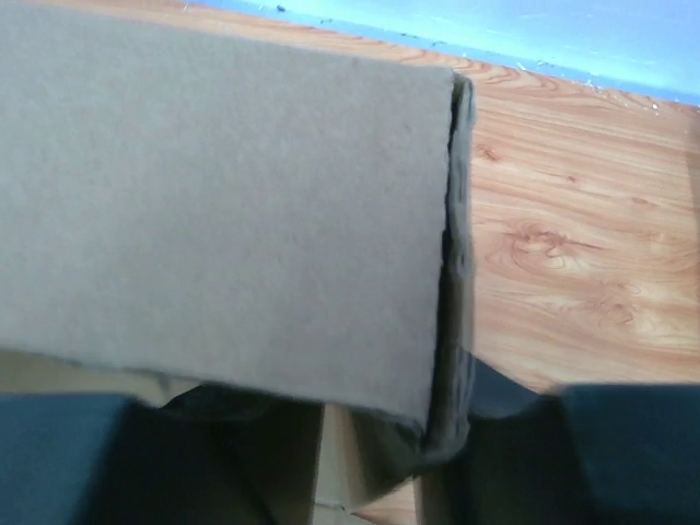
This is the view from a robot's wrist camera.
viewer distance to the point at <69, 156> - 71 mm
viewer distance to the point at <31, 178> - 70 mm
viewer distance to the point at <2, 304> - 65 mm
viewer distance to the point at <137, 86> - 74 mm
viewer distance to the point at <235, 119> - 72 mm
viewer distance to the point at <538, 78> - 341 mm
